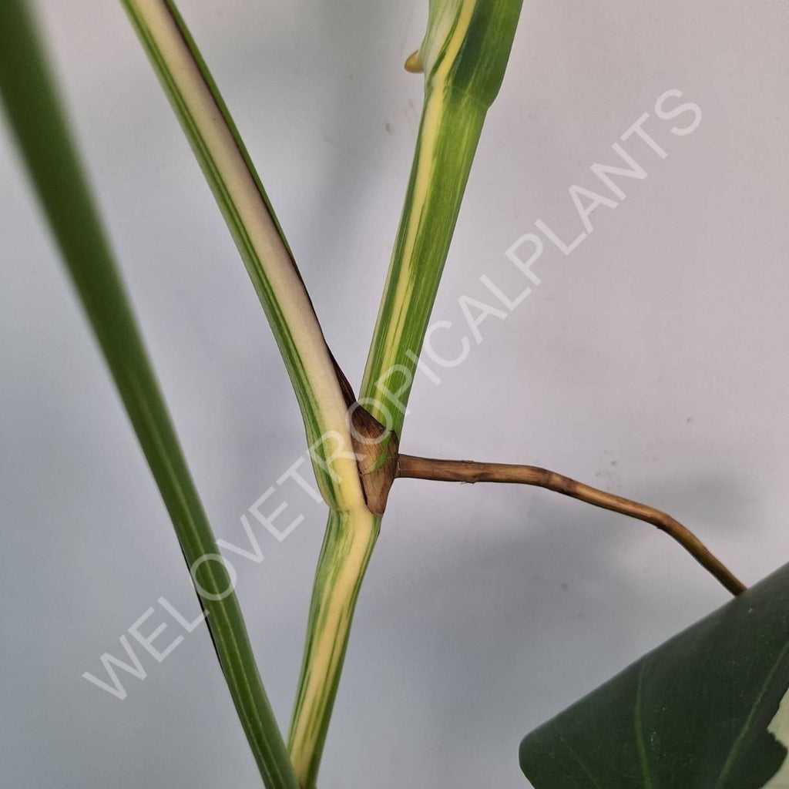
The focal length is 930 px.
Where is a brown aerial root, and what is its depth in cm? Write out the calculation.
Position in the image: (573, 492)
Opposite edges: (401, 454), (744, 585)
Size in pixels = sqrt((744 - 401)^2 + (585 - 454)^2) = 367 px
True size ≈ 7.3 cm
Distance from the camera = focal length * true size / size in pixels = 930 * 7.3 / 367 = 18.5 cm
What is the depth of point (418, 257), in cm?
16.6
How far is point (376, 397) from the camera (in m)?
0.167
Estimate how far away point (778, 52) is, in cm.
22.5
